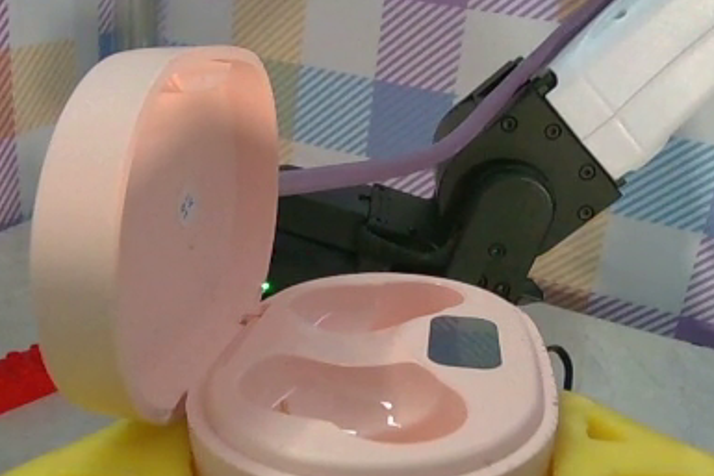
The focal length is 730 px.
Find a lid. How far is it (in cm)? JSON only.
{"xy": [154, 208], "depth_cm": 7.2}
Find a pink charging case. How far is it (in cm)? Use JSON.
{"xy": [369, 415], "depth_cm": 7.2}
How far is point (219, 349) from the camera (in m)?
0.09
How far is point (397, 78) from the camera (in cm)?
77.2
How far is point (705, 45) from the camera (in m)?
0.28
